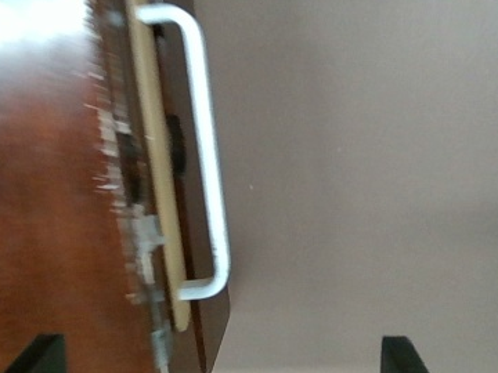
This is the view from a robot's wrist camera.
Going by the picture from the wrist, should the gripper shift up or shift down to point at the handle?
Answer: Up
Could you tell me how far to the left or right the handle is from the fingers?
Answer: 4.1 cm to the left
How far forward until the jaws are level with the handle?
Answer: About 12.9 cm
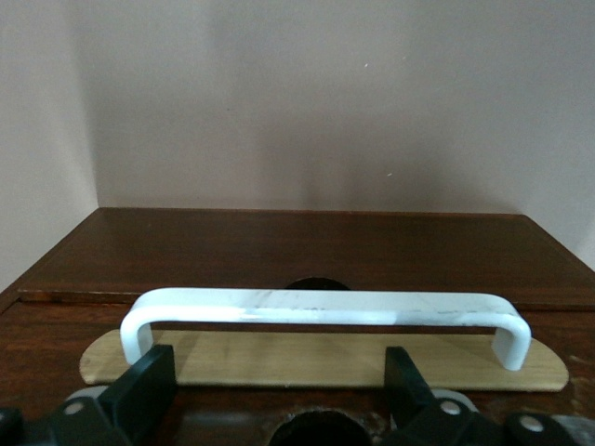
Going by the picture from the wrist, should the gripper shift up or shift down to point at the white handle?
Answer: Up
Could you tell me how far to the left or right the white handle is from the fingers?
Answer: 4.2 cm to the left
